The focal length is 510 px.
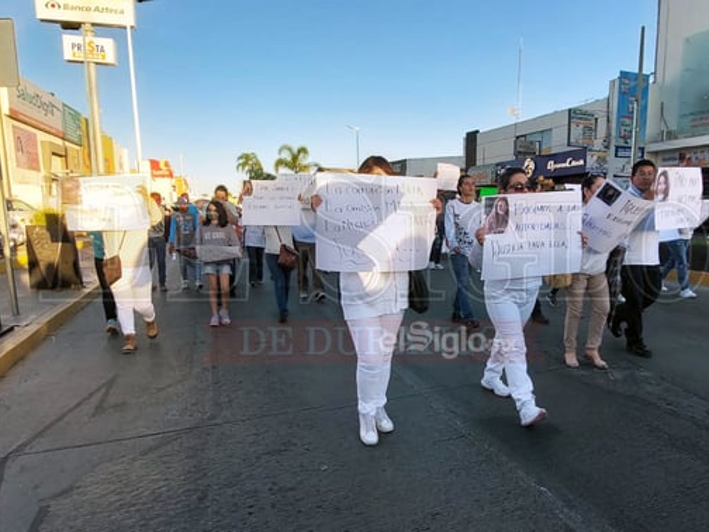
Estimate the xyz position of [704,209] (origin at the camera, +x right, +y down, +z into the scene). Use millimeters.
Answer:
(4378, -708, 6138)

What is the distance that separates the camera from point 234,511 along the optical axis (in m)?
2.57

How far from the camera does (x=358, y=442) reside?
3263mm

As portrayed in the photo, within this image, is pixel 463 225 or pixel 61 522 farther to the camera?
pixel 463 225

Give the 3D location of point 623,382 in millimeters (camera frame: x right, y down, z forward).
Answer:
(2305, 992, 4217)

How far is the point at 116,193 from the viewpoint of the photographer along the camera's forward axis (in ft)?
18.1

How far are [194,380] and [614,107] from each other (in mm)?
27942

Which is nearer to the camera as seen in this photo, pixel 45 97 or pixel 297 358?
pixel 297 358

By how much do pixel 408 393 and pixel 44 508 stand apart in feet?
8.23

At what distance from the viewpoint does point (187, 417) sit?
12.3 ft

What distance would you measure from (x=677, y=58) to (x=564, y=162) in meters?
6.80

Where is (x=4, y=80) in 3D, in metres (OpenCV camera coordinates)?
(-4.02, -2.13, 6.01)

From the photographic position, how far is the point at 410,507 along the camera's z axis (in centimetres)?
255

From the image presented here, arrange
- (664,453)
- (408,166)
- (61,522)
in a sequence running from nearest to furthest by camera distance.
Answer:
(61,522)
(664,453)
(408,166)

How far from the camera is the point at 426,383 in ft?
14.2

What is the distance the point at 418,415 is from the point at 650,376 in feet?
7.38

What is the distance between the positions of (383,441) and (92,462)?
1782mm

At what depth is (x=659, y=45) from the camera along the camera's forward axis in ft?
80.7

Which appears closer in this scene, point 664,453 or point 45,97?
point 664,453

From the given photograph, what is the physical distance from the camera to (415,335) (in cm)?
597

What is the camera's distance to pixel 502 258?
346 centimetres

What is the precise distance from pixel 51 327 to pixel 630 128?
26692 mm

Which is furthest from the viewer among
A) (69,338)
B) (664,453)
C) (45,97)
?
(45,97)
